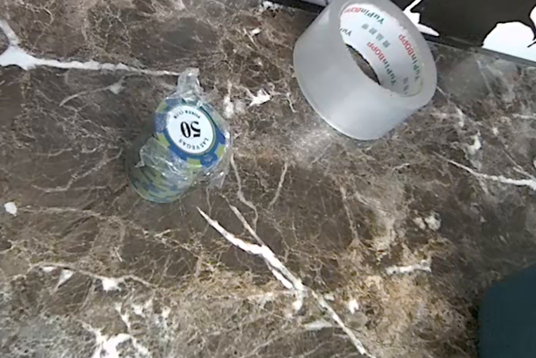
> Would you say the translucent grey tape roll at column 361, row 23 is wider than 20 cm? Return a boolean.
False
